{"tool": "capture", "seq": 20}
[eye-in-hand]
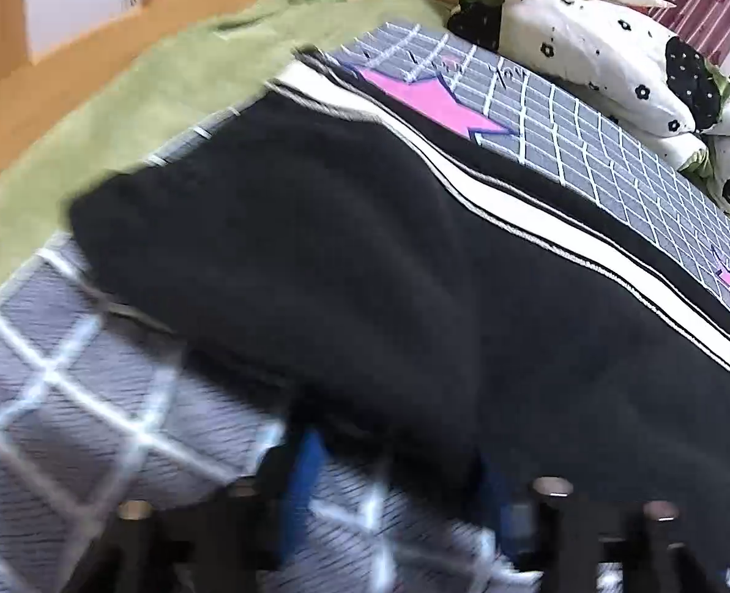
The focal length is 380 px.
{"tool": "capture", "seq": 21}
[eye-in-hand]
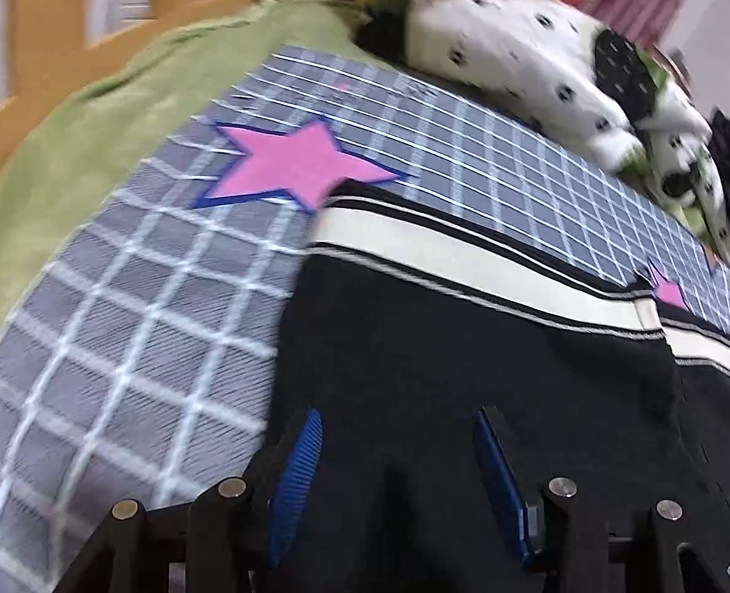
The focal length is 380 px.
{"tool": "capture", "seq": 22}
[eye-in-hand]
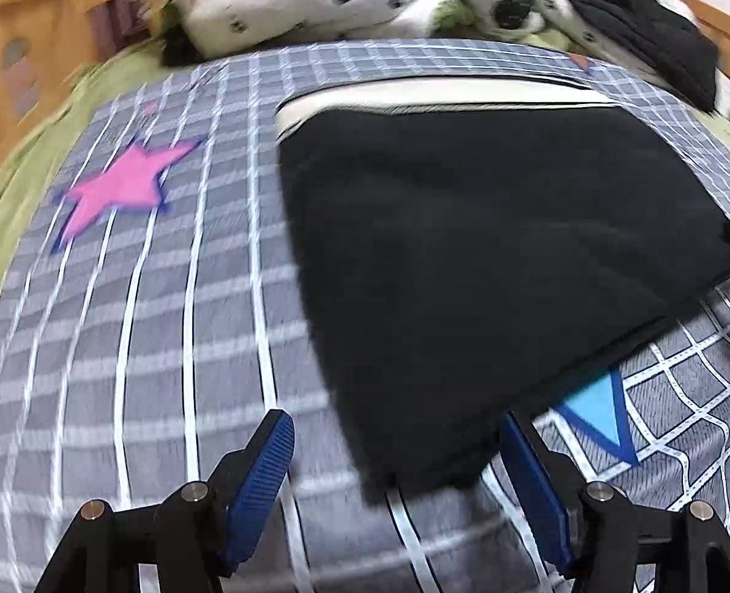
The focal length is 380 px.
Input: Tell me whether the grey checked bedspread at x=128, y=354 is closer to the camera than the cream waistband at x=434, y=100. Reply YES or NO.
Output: YES.
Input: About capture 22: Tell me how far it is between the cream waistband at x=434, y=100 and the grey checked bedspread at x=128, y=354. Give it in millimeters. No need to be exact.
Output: Estimated: 266 mm.
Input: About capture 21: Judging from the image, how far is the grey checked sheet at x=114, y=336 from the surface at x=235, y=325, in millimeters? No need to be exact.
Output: That's roughly 67 mm.
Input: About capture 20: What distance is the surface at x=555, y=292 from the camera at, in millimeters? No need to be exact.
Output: About 187 mm from the camera.
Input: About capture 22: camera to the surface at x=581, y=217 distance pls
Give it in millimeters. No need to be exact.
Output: The camera is 187 mm from the surface at x=581, y=217.
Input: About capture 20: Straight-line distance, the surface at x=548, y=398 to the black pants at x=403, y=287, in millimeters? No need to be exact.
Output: I'd say 86 mm.
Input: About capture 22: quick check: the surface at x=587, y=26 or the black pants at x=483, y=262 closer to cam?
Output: The black pants at x=483, y=262 are nearer.
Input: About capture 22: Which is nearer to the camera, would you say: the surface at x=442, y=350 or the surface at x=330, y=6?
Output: The surface at x=442, y=350, it seems.
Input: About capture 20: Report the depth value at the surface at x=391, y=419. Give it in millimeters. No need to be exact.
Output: Close to 112 mm.
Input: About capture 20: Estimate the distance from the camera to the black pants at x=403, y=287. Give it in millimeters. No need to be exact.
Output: Roughly 137 mm.
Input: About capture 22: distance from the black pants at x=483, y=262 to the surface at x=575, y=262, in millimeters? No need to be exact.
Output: 49 mm
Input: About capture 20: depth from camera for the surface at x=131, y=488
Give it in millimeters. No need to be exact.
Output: Its depth is about 87 mm.
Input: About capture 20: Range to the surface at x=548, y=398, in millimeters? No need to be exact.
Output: Somewhere near 152 mm.
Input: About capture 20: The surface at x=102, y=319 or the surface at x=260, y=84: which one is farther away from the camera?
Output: The surface at x=260, y=84 is further.
